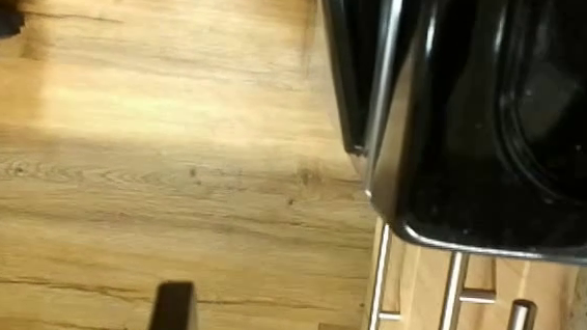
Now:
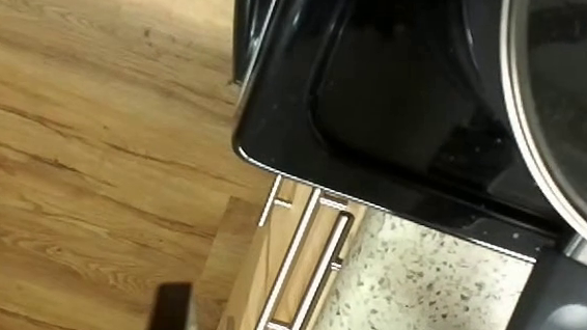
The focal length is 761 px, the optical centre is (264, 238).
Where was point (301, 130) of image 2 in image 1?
[499, 174]
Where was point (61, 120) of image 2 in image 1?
[122, 285]
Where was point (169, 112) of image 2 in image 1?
[233, 249]
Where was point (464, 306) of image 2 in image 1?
out of view
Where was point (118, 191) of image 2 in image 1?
out of view
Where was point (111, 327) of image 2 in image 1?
out of view
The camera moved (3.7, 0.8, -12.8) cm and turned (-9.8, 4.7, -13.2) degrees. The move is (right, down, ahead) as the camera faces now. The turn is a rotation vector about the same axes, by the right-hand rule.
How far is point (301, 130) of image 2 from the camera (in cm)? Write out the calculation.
Match in image 1: (499, 174)
Lens distortion: small
With the camera's turn undone = (499, 174) rotated by (9.8, -4.7, 13.2) degrees = (460, 93)
Disparity in x = 460 − 301 = 159 px
Pixels from centre = 460 − 264 = 196 px
Depth = (focal length × move right − pixels from centre × move ahead) / disparity = (761 × 3.7 − 196 × (-12.8)) / 159 = (2815.7 − (-2508.8)) / 159 = 5324.5 / 159 = 33.5 cm
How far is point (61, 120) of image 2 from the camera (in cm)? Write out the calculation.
Match in image 1: (122, 285)
Lens distortion: small
With the camera's turn undone = (122, 285) rotated by (9.8, -4.7, 13.2) degrees = (63, 113)
Disparity in y = 113 − 120 = -7 px, too small to triangulate
Estimated depth ≈ 127.0 cm
